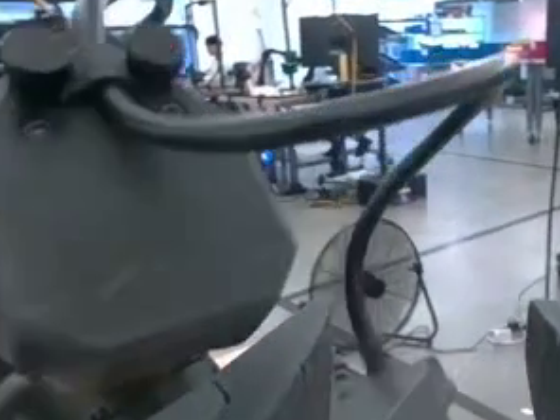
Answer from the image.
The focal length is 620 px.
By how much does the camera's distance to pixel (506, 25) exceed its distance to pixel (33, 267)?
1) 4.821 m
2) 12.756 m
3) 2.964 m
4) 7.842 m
1
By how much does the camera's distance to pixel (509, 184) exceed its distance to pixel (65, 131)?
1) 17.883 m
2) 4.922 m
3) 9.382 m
2
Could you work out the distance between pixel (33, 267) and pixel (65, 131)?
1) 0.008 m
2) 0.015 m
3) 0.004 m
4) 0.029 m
4
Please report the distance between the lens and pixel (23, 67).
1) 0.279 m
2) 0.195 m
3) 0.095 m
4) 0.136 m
4
